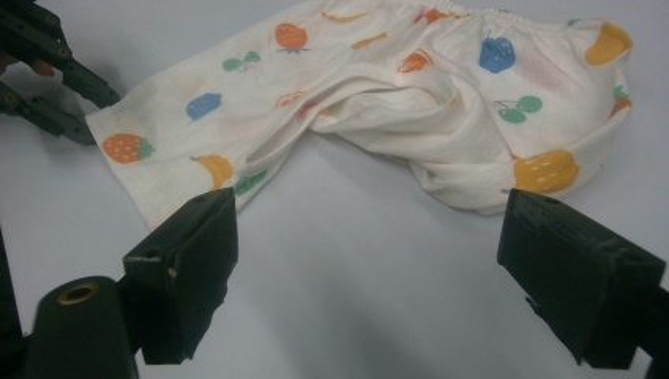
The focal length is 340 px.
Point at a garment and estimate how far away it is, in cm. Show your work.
Location: (411, 87)
Edges: (87, 120), (629, 97)
Size in pixels = √((629 − 87)² + (120 − 97)²) = 542 px
Real size ≈ 34.3 cm
Distance from the camera = focal length × real size / size in pixels = 340 × 34.3 / 542 = 21.5 cm
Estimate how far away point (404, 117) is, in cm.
17.3
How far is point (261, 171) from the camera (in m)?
0.208
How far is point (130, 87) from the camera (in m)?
0.275
